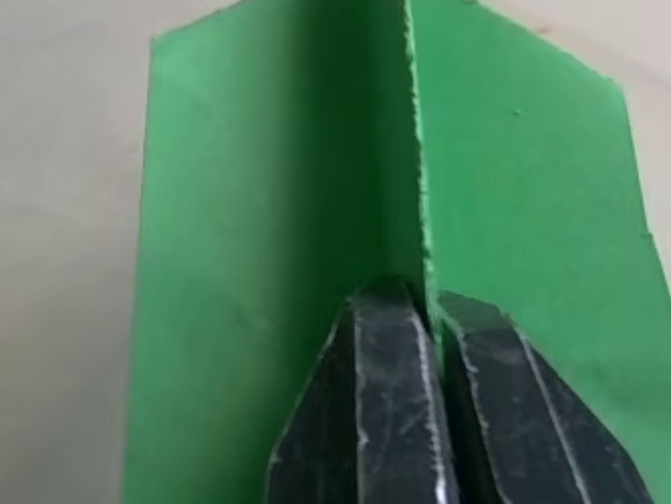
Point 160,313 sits 4 inches from the camera.
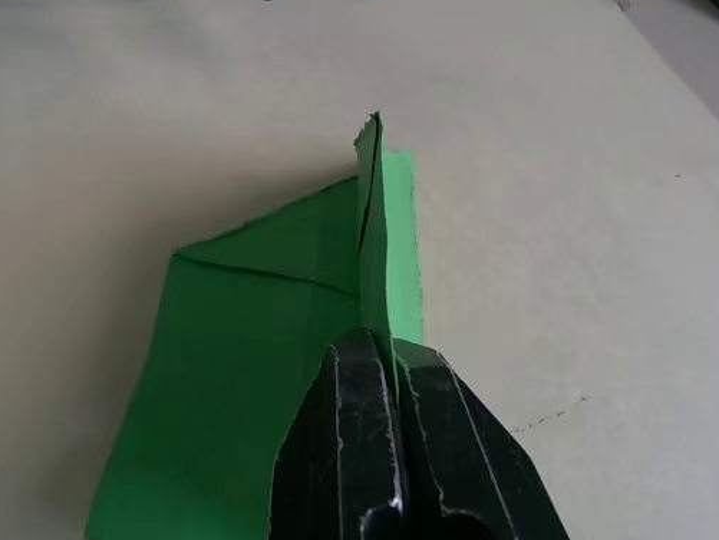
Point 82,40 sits 7 inches from the camera.
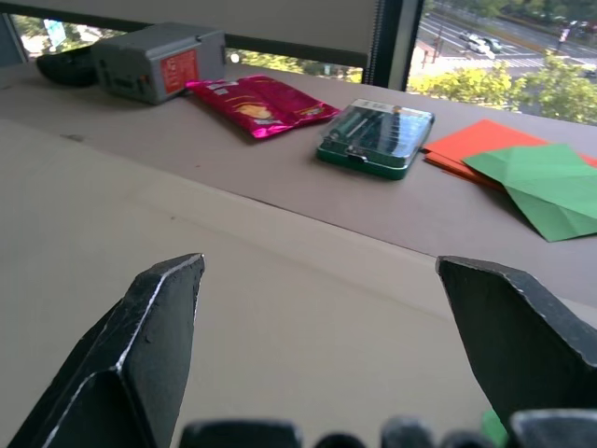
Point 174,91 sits 20 inches from the camera.
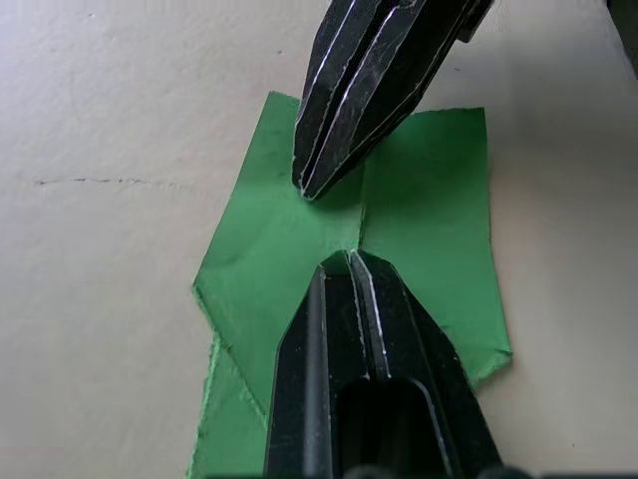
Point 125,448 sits 3 inches from the camera.
